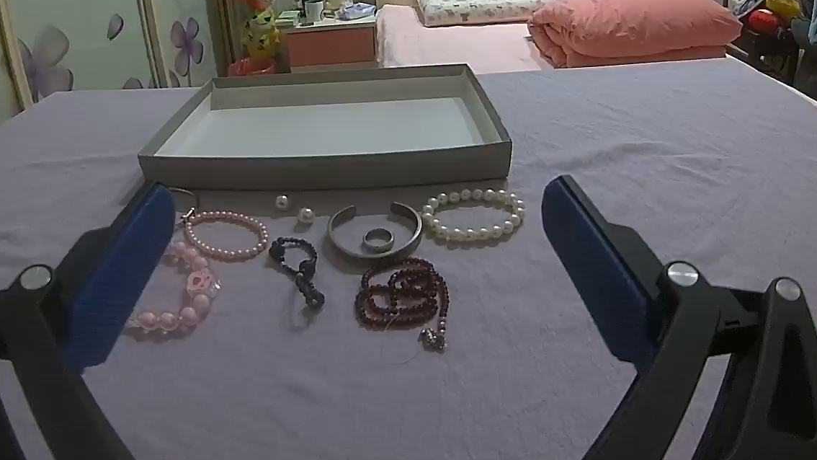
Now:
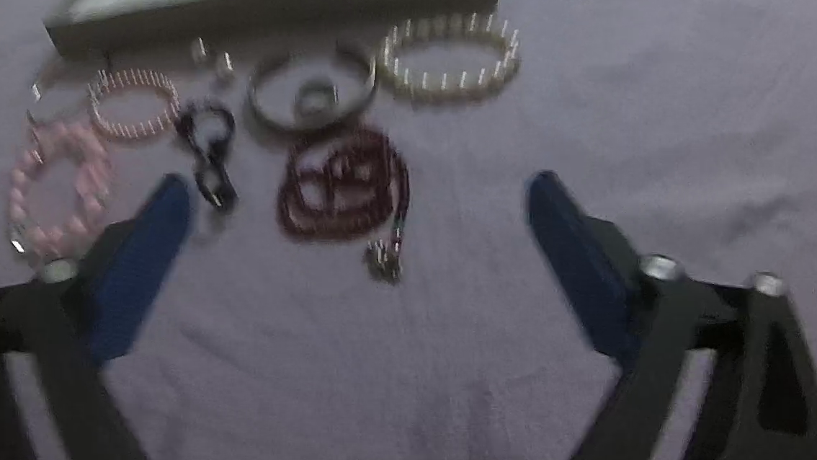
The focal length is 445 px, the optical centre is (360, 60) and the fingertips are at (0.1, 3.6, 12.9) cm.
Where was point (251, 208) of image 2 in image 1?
[334, 308]
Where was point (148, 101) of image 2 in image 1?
[238, 231]
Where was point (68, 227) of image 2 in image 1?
[181, 314]
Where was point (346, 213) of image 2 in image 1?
[405, 312]
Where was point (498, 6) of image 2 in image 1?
[508, 181]
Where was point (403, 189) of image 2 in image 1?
[444, 296]
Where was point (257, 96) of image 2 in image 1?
[334, 237]
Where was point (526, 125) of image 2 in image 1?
[531, 259]
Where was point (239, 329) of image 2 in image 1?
[331, 384]
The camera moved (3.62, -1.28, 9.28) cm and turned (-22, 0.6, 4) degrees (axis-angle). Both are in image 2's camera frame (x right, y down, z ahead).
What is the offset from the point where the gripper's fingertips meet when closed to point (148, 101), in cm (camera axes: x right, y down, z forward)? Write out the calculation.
In image 1: (238, 231)
Lens distortion: too large to triangulate
Estimated depth ≈ 24.2 cm
Right of the camera ≈ -12.6 cm
Down from the camera ≈ 2.4 cm
Offset = (right, down, depth) - fingertips = (-12.6, 2.4, 24.2) - (0.1, 3.6, 12.9) = (-12.7, -1.2, 11.3) cm
If I closed now, would that point be between the fingertips? no
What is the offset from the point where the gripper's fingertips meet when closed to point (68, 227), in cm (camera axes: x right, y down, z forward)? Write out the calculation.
In image 1: (181, 314)
Lens distortion: too large to triangulate
Estimated depth ≈ 17.1 cm
Right of the camera ≈ -14.3 cm
Down from the camera ≈ 8.1 cm
Offset = (right, down, depth) - fingertips = (-14.3, 8.1, 17.1) - (0.1, 3.6, 12.9) = (-14.4, 4.5, 4.2) cm
If I closed now, would that point be between the fingertips? no
